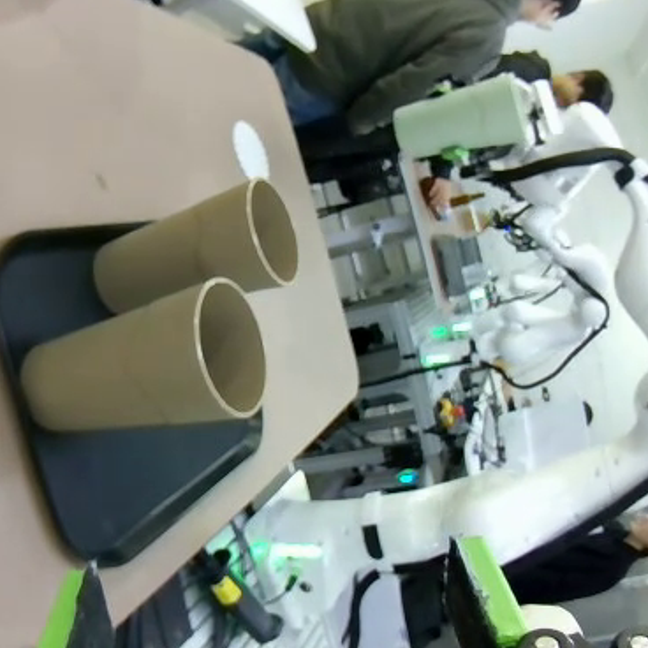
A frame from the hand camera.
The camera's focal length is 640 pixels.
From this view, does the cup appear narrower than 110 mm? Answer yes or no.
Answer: yes
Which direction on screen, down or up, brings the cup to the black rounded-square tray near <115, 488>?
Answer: down
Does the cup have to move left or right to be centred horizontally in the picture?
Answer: right
